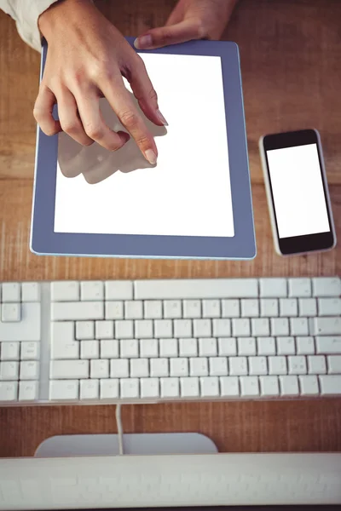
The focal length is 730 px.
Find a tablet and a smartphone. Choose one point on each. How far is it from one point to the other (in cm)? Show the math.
Tablet: at (164, 190), depth ≈ 62.4 cm
Smartphone: at (297, 192), depth ≈ 68.5 cm
Offset across the image ≈ 12.4 cm
Depth offset = 68.5 - 62.4 = 6.1 cm
Distance = sqrt(offset across the image^2 + depth offset^2) = sqrt(12.4^2 + 6.1^2) = 13.8 cm
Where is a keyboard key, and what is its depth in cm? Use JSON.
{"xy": [196, 289], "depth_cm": 65.3}
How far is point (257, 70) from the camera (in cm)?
71.0
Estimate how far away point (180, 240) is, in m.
0.61
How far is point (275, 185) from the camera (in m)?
0.69
